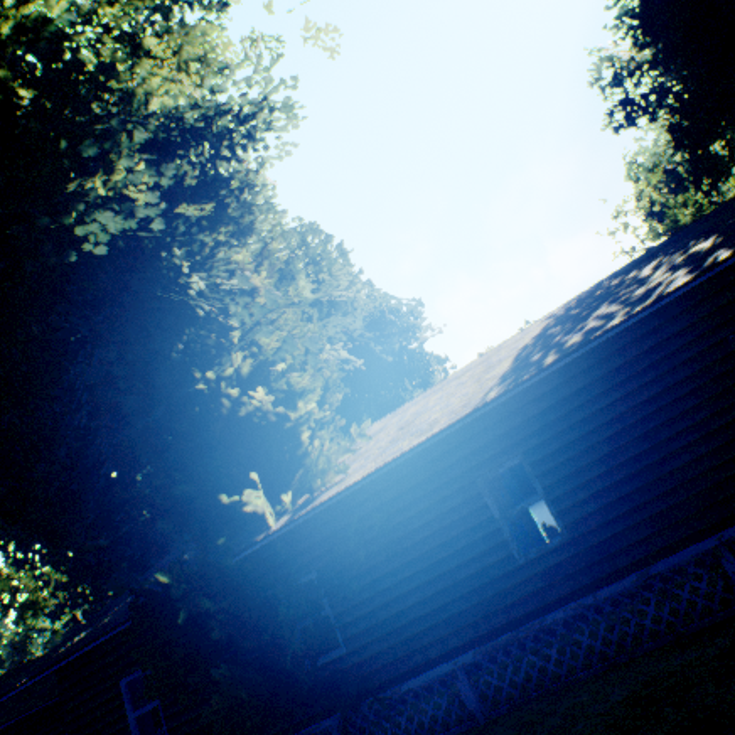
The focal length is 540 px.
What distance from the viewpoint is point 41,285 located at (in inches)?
491

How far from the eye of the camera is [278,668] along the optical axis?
11.0 metres

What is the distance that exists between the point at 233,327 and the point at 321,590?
6.24 m

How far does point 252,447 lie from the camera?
13.8 m

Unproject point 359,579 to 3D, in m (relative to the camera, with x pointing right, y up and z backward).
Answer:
(-0.11, -4.15, -11.31)

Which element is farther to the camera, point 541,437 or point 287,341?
point 287,341

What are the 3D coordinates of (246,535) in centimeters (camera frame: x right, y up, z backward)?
(-256, -356, -1238)

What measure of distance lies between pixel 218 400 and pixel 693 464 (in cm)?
941

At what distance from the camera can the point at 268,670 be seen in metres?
11.3

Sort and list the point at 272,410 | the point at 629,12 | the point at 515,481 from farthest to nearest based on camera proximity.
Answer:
the point at 629,12, the point at 515,481, the point at 272,410

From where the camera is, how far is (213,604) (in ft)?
35.9

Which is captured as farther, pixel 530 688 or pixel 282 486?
pixel 282 486

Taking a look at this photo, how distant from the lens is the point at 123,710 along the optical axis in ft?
45.5

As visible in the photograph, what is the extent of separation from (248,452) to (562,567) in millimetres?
7076

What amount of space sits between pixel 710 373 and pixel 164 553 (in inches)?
897

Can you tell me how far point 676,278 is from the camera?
8203 mm

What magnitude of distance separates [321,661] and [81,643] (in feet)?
18.6

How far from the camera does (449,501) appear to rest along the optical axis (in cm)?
1056

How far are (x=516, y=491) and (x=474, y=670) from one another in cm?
967

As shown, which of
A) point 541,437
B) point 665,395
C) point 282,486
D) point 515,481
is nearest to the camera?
point 665,395

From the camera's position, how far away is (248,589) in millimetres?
12136

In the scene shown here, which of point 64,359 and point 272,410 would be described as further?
point 64,359

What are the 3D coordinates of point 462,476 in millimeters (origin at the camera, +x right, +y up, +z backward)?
(1836, -2037, -10465)
